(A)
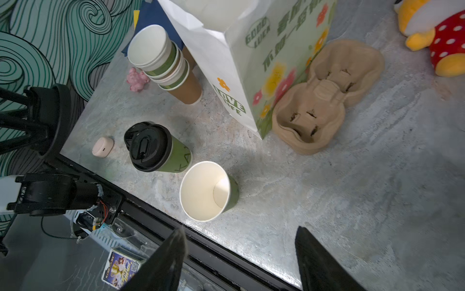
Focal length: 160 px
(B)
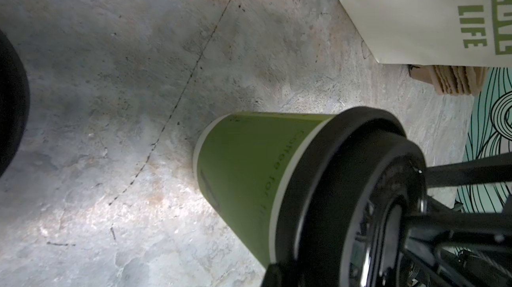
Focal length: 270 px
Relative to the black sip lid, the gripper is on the left.
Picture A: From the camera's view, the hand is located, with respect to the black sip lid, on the right.
